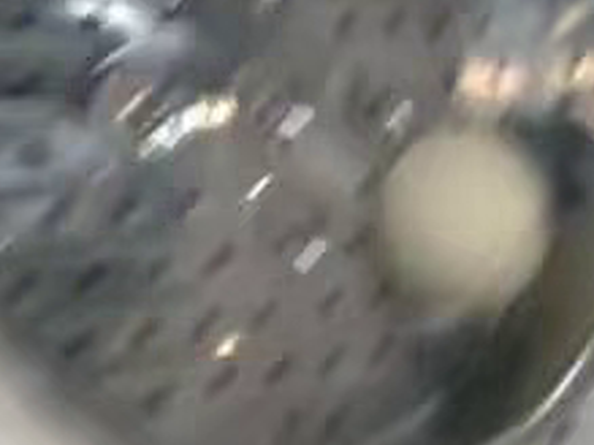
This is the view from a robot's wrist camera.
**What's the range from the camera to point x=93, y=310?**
Around 31.9 cm

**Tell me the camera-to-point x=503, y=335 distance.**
Around 35.4 cm

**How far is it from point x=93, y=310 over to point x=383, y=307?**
Around 11.8 cm

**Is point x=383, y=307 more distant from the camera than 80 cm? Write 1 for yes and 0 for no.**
0

